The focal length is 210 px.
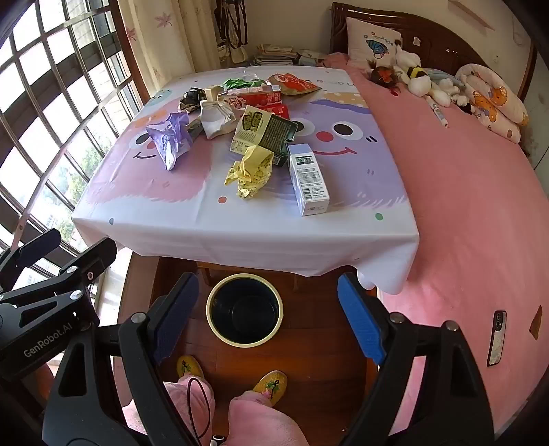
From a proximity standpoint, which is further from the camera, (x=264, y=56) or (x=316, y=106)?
(x=264, y=56)

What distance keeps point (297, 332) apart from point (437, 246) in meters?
0.618

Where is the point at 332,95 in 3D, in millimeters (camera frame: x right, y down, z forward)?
(164, -317, 477)

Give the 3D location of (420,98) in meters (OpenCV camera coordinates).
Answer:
(0.803, -0.628, 0.787)

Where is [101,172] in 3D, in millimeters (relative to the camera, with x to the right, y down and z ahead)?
(-408, -106, 384)

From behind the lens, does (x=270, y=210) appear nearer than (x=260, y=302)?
Yes

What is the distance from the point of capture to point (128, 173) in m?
0.367

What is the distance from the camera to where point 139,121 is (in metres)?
0.484

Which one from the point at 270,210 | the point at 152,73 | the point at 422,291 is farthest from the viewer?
the point at 152,73

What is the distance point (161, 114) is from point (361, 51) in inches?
45.65

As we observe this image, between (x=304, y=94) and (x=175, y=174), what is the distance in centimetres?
37.3

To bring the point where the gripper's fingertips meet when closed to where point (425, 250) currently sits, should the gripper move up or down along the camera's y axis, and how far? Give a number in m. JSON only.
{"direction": "down", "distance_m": 0.045}

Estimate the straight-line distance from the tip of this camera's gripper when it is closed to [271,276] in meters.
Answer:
0.792

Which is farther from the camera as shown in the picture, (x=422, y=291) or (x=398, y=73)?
(x=398, y=73)

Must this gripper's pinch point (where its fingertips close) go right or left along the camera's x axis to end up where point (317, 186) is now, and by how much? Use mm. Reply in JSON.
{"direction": "right", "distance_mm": 60}

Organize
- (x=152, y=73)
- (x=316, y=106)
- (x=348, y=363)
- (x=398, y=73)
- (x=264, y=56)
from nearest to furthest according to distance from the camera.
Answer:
(x=316, y=106), (x=152, y=73), (x=348, y=363), (x=398, y=73), (x=264, y=56)

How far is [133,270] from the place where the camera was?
635mm

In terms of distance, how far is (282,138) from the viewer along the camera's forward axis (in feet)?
1.126

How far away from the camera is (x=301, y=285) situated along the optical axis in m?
0.859

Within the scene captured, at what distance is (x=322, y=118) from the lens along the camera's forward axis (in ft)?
1.357

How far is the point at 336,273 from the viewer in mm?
872

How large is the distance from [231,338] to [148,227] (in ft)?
1.650

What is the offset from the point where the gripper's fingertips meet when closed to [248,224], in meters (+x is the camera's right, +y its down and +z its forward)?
(-0.031, -0.025, 0.158)

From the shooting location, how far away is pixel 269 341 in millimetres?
743

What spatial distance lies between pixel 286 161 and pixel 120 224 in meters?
0.308

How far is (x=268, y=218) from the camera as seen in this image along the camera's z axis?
0.951 ft

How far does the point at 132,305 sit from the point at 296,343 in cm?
65.1
